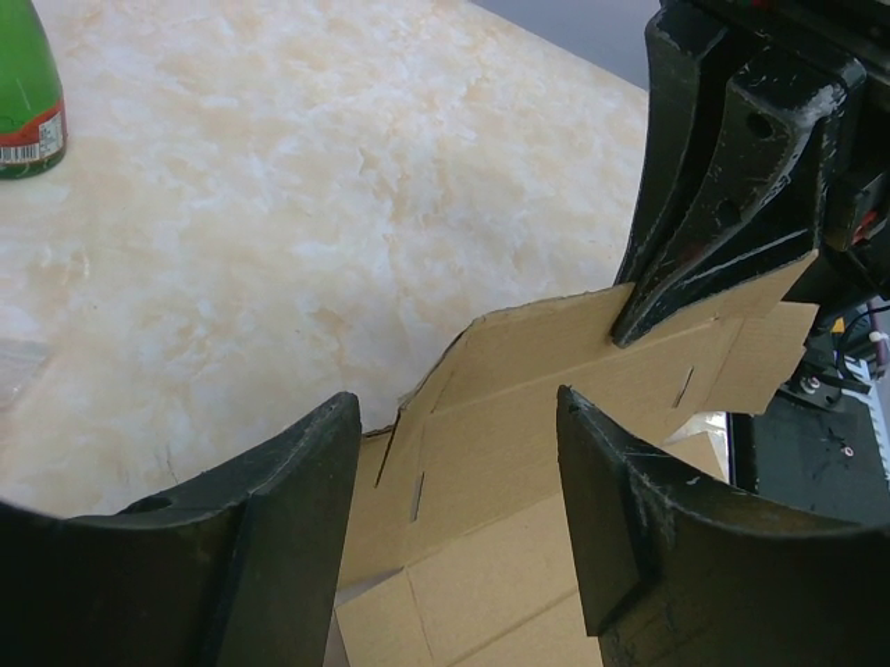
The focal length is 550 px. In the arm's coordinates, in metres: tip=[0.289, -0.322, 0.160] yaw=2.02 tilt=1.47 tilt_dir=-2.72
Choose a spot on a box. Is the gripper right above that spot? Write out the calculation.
Box: at (459, 513)
Going straight down, the gripper lands at: (406, 480)
Gap right in the picture ≈ 0.035 m
Gap up in the picture ≈ 0.004 m
Picture right, in the arm's axes = (cos(yaw), sin(yaw)) = (cos(2.02), sin(2.02)) = (-0.434, 0.901)
Picture up, in the arm's axes = (-sin(yaw), cos(yaw)) = (-0.901, -0.434)
Move = gap right · picture right + gap up · picture up = 0.035 · (-0.434, 0.901) + 0.004 · (-0.901, -0.434) = (-0.019, 0.030) m
Target = tip + move = (0.289, -0.322) + (-0.019, 0.030) = (0.270, -0.292) m
Length of the move = √((-0.019)² + 0.030²) = 0.036 m
Lined up (within 0.02 m)? 0.036 ≥ 0.02, so no
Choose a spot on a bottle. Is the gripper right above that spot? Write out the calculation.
Bottle: at (32, 103)
Going straight down, the gripper lands at: (406, 480)
Gap right in the picture ≈ -0.197 m
Gap up in the picture ≈ 0.175 m
Picture right, in the arm's axes = (cos(yaw), sin(yaw)) = (cos(2.02), sin(2.02)) = (-0.434, 0.901)
Picture up, in the arm's axes = (-sin(yaw), cos(yaw)) = (-0.901, -0.434)
Move = gap right · picture right + gap up · picture up = -0.197 · (-0.434, 0.901) + 0.175 · (-0.901, -0.434) = (-0.072, -0.253) m
Target = tip + move = (0.289, -0.322) + (-0.072, -0.253) = (0.217, -0.575) m
Length of the move = √((-0.072)² + (-0.253)²) = 0.263 m
Lined up (within 0.02 m)? 0.263 ≥ 0.02, so no
